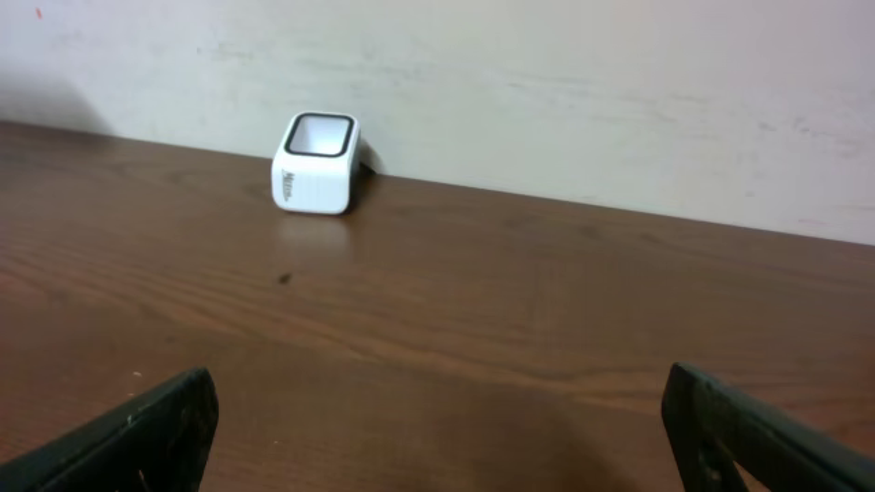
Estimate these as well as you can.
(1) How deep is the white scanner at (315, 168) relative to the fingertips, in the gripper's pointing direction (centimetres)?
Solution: 40.0cm
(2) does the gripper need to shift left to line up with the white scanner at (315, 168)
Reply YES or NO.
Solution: YES
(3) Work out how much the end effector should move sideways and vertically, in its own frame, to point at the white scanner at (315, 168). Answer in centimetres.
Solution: left: 13.2cm and down: 5.4cm
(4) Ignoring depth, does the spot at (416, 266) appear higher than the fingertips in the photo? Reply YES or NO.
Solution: YES
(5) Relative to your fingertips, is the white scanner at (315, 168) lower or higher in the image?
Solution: higher
